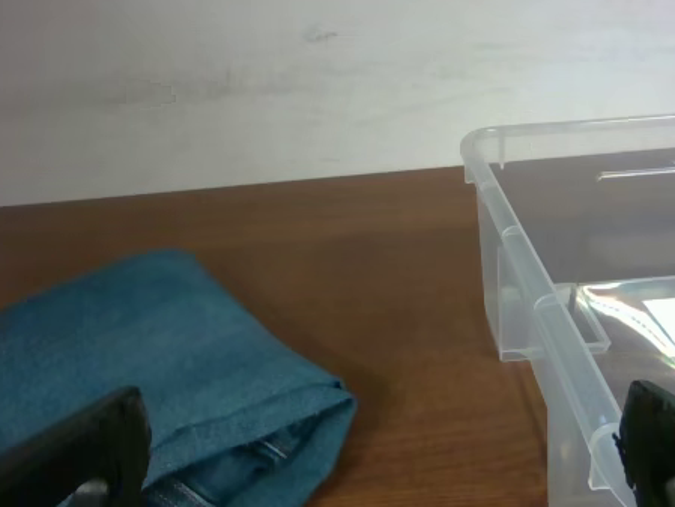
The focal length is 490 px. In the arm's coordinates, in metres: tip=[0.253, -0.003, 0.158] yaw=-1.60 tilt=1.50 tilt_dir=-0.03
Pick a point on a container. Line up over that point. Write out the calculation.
Container: at (674, 226)
Where the gripper would land: below the picture
Offset right in the picture ≈ 0.211 m
Offset up in the picture ≈ 0.259 m
Picture right, in the arm's axes = (cos(yaw), sin(yaw)) = (cos(-1.60), sin(-1.60)) = (-0.029, -1.000)
Picture up, in the arm's axes = (-sin(yaw), cos(yaw)) = (1.000, -0.029)
Move = offset right · picture right + offset up · picture up = 0.211 · (-0.029, -1.000) + 0.259 · (1.000, -0.029) = (0.253, -0.219) m
New position = tip + move = (0.253, -0.003) + (0.253, -0.219) = (0.506, -0.222) m
Distance to move = √(0.253² + (-0.219)²) = 0.335 m
Lined up before the move (within 0.02 m)? 0.335 ≥ 0.02, so no
